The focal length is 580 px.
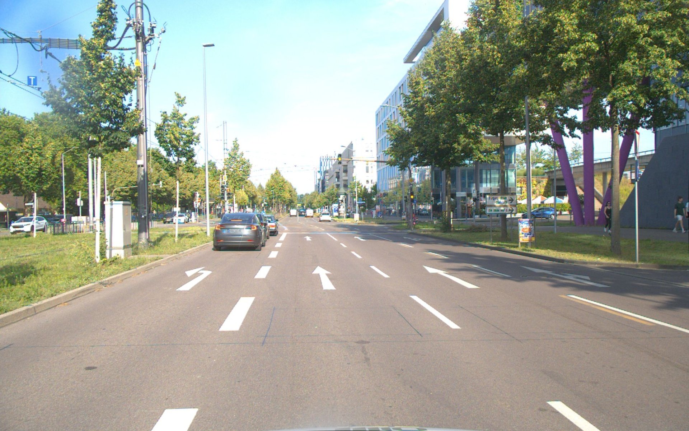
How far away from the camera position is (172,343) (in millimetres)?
6928

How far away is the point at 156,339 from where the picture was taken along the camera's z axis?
7026mm

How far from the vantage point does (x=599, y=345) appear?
22.4 feet

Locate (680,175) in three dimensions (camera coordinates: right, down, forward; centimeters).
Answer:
(1786, -188, 3135)

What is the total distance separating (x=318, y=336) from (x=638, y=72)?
13381 mm

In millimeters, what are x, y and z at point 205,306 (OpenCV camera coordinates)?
(-2430, 1507, 9723)

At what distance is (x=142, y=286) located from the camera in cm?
1248

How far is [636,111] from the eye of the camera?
1869 centimetres

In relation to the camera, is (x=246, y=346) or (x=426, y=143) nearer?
(x=246, y=346)

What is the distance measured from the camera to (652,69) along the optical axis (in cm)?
1604

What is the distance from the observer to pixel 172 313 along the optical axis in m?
9.09

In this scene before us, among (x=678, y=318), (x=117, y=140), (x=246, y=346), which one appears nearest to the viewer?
(x=246, y=346)

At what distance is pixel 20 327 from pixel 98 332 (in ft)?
4.19

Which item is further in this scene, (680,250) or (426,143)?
(426,143)

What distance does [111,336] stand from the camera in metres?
7.22

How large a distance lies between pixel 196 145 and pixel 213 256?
555 centimetres

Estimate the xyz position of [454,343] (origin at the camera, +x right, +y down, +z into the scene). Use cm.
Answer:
(123, 149, 686)

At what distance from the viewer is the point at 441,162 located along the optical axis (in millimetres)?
38932

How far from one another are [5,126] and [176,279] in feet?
242

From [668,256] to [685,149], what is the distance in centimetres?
1507

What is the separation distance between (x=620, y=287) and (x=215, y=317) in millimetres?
8613

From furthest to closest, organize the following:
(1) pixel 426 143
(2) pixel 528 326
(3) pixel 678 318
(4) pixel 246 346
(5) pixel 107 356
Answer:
1. (1) pixel 426 143
2. (3) pixel 678 318
3. (2) pixel 528 326
4. (4) pixel 246 346
5. (5) pixel 107 356

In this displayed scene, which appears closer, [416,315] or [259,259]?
[416,315]
